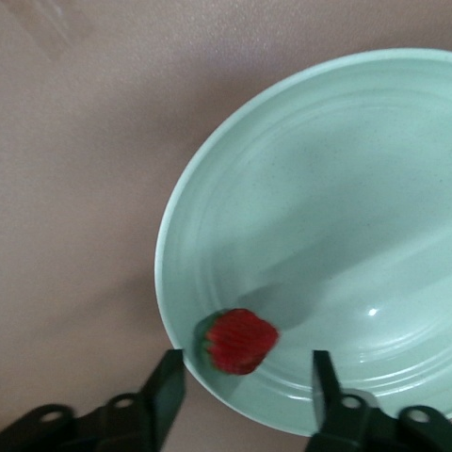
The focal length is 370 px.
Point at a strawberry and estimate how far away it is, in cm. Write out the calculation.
Position in the image: (239, 341)
Endpoints: (218, 369), (256, 316)
Span in the image = √((256 - 218)² + (369 - 316)²) = 65 px
Real span ≈ 3.1 cm
Depth = focal length · real span / span in the image = 370 · 3.1 / 65 = 17.6 cm
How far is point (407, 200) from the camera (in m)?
0.17
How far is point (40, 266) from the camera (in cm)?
18.1
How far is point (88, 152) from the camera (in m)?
0.16
